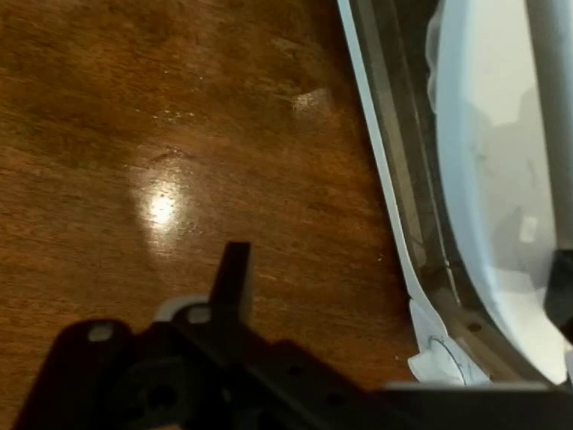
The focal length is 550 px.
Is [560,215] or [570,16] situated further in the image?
[560,215]

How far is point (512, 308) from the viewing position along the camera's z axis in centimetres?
16.6

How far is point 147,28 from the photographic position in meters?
0.292

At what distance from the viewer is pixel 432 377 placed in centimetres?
34.1

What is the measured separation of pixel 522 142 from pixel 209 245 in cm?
22.9

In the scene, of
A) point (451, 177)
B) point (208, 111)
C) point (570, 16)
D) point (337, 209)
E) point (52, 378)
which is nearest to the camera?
point (52, 378)

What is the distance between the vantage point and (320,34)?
318 mm

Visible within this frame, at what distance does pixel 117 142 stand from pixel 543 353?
235mm

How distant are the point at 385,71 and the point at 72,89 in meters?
0.168

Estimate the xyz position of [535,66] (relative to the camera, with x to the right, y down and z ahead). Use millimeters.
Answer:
(64, -38, 140)

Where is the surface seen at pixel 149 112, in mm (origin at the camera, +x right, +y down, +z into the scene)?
(-76, -57, 306)

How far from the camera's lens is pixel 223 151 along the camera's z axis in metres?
0.325

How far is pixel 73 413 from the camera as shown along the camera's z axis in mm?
88

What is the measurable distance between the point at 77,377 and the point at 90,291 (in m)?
0.248

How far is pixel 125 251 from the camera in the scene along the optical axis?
1.075 ft

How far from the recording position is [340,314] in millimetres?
387

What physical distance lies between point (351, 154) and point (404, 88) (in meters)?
0.061

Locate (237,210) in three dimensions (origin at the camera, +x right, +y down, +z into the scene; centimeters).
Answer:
(-3.0, -0.3, 34.0)

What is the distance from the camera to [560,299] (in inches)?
5.99

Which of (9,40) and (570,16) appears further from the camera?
(9,40)

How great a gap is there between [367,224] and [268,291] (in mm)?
80

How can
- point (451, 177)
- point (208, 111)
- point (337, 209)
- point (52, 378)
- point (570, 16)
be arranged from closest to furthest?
1. point (52, 378)
2. point (570, 16)
3. point (451, 177)
4. point (208, 111)
5. point (337, 209)
